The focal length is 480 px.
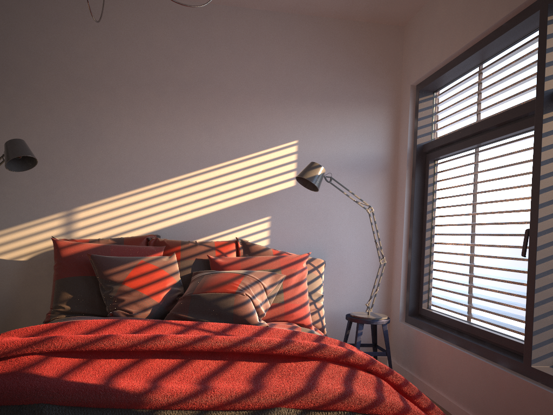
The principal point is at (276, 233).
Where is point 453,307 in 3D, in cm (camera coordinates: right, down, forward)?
(126, 52, 341)

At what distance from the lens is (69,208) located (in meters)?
3.72

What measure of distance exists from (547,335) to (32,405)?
2.32 meters

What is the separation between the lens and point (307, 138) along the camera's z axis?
399cm

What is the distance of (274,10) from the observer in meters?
3.93

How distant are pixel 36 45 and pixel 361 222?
2.92 meters

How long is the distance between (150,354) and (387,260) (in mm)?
2619

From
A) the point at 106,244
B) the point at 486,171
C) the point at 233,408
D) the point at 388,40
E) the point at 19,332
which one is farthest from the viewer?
the point at 388,40

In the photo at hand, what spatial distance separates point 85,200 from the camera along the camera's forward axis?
12.2 feet

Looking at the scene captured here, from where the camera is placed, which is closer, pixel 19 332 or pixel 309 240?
pixel 19 332

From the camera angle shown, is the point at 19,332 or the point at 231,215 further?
the point at 231,215

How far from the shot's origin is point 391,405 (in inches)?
69.7

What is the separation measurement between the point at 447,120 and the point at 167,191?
88.2 inches

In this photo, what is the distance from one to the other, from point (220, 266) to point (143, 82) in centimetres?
163

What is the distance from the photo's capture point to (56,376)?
5.55 feet

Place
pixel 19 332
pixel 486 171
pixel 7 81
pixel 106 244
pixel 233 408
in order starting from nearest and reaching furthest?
pixel 233 408
pixel 19 332
pixel 486 171
pixel 106 244
pixel 7 81

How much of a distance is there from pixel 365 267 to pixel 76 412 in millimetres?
2864

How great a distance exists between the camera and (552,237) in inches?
94.7

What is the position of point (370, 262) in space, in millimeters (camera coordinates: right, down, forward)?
(801, 242, 4067)

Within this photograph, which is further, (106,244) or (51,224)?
(51,224)

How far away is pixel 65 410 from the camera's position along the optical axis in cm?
159

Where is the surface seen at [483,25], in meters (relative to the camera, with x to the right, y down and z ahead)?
(1.25, -1.26, 2.89)

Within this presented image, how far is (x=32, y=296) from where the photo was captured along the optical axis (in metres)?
3.68
